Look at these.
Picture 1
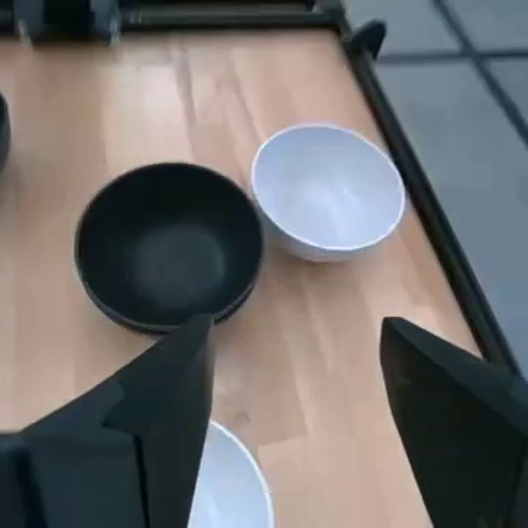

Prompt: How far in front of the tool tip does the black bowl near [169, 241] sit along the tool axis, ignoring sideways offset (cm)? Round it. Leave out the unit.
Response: 32

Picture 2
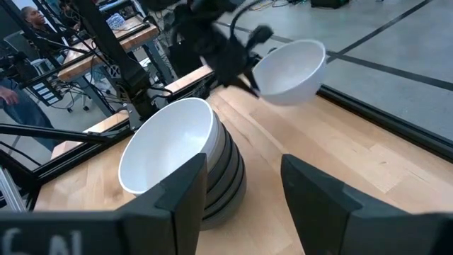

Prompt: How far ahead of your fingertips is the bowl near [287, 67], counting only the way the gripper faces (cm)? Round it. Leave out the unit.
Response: 39

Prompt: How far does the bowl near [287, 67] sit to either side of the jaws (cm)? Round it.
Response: right by 12

